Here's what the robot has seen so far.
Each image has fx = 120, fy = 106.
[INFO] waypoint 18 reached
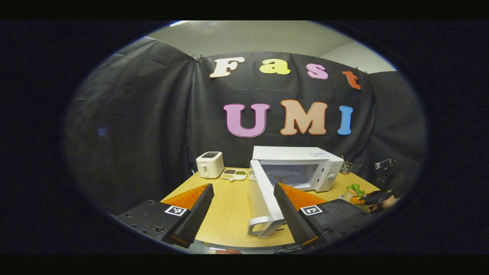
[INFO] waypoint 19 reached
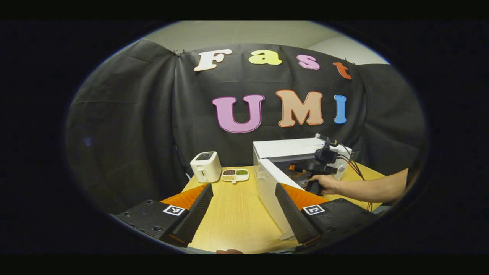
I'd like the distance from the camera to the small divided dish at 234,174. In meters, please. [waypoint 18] Roughly 0.775 m.
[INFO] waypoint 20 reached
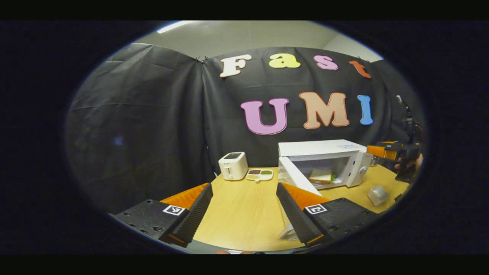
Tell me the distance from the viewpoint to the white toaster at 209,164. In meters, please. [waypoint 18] I'd say 0.674 m.
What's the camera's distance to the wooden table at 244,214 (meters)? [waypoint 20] The camera is 0.394 m from the wooden table at 244,214.
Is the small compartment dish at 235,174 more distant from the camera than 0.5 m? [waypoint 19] yes
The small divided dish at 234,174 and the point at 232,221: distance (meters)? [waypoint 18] My estimate is 0.424 m.
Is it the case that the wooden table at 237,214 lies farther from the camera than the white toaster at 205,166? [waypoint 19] no
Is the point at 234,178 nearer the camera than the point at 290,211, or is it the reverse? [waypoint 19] Closer: the point at 290,211
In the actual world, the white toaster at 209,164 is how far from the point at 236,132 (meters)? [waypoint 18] That's roughly 0.306 m.
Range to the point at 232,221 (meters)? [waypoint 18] Somewhere near 0.362 m.
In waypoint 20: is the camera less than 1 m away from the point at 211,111 yes
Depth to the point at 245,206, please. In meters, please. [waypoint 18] It's 0.464 m away.
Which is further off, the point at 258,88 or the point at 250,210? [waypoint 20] The more distant is the point at 258,88.
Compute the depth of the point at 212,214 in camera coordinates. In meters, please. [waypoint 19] The camera is 0.385 m from the point at 212,214.
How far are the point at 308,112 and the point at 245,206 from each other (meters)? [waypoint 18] They're about 0.732 m apart.
